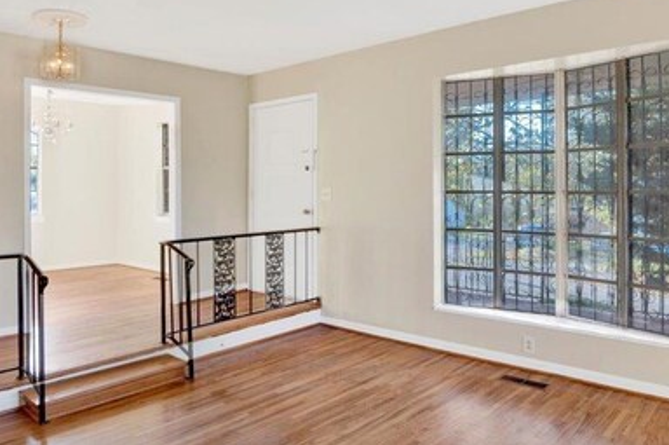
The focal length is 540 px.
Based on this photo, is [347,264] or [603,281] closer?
[603,281]

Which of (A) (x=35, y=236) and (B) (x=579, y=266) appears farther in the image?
(A) (x=35, y=236)

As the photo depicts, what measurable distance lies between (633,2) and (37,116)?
685cm

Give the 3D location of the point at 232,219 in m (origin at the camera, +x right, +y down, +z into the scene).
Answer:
(-1.21, -0.04, 6.20)

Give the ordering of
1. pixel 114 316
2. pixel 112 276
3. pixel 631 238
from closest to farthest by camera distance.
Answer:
pixel 631 238
pixel 114 316
pixel 112 276

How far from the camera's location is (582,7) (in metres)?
3.96

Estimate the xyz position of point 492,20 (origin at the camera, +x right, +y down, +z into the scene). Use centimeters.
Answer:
(125, -162, 438)

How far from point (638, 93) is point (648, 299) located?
4.88ft

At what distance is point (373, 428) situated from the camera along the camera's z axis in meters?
3.24

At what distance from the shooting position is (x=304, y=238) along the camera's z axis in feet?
19.1

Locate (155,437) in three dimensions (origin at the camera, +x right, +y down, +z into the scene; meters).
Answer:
(-1.04, 1.24, 3.07)

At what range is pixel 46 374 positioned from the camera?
348 cm

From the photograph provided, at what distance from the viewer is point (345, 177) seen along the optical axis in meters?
5.41

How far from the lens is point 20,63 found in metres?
4.41

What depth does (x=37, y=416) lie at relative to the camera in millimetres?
3228

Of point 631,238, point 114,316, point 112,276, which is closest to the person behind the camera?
point 631,238

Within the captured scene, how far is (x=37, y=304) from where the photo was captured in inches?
128

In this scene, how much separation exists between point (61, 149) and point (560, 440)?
738 cm

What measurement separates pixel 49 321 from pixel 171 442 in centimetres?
247

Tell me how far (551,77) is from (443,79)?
855 millimetres

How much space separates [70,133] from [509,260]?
6464mm

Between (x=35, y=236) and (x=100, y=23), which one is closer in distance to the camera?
(x=100, y=23)

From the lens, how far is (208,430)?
318 centimetres
